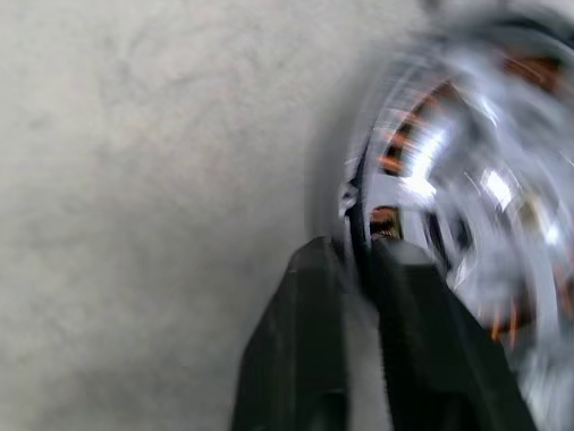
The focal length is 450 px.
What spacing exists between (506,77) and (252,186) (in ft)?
0.240

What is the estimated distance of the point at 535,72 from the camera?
116 millimetres

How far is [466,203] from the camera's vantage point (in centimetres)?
11.3

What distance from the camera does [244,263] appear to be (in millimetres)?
100

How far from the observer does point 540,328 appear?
0.383 ft

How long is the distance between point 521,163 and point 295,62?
0.066 metres

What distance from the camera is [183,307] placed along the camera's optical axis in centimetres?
9.5

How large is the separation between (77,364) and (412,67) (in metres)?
0.100

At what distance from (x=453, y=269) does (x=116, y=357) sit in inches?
3.08

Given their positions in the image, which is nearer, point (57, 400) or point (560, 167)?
point (57, 400)

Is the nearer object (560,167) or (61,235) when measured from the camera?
(61,235)

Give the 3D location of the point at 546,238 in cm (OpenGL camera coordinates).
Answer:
(7.0, -0.6, -11.9)

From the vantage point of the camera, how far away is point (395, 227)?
107 millimetres

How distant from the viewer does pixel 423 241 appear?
109mm

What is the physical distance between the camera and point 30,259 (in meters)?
0.085

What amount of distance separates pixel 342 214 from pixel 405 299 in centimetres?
3.7

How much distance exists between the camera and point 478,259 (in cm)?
11.3

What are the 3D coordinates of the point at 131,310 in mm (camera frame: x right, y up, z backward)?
(-31, -19, -91)

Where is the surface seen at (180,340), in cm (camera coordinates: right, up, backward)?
(-2.2, -2.6, -9.5)

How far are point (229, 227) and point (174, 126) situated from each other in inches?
0.97
